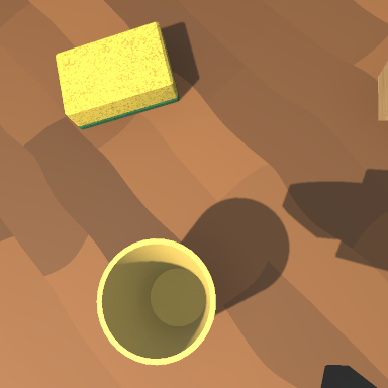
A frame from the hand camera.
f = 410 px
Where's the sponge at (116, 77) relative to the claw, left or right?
left
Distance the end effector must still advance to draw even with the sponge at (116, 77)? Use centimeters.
22.8
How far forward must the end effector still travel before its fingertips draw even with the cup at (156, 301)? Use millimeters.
152
